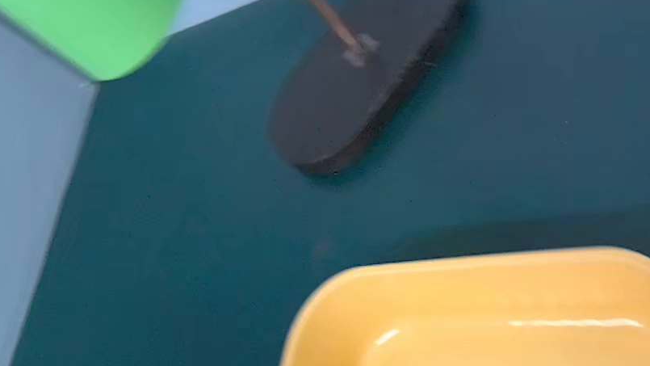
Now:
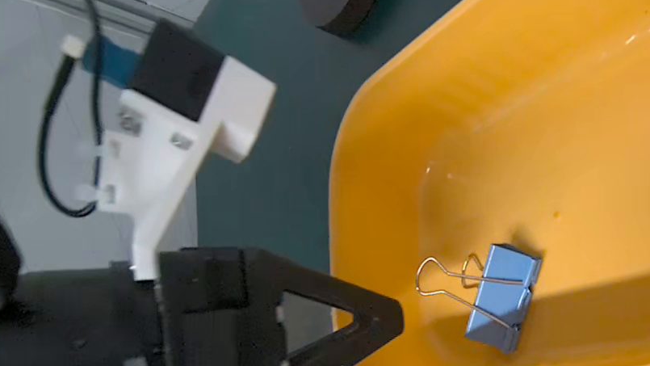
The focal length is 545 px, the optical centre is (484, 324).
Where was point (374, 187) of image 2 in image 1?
[332, 348]
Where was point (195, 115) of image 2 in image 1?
moved
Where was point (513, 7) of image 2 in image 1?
[512, 275]
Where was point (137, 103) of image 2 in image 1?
moved
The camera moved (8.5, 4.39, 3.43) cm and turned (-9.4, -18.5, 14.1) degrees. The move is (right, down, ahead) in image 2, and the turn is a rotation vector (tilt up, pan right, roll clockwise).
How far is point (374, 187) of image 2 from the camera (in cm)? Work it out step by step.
In image 1: (332, 348)
Lens distortion: small, but non-square pixels can throw off triangulation
Estimated depth ~ 33.6 cm
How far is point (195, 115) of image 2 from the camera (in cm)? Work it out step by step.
In image 1: it moved, so can't triangulate
Estimated depth ~ 22.4 cm
